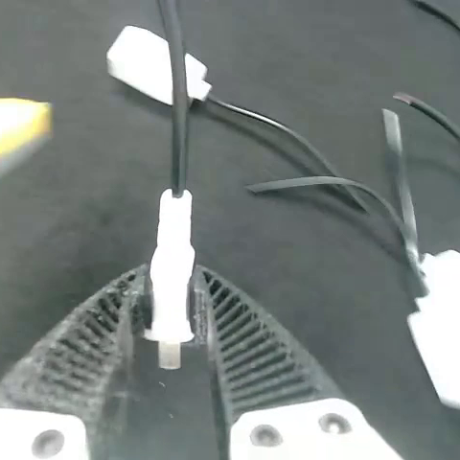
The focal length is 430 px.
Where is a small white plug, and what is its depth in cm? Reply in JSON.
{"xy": [172, 263], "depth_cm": 12.7}
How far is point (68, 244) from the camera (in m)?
0.257
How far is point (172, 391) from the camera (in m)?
0.237
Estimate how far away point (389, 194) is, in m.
0.286
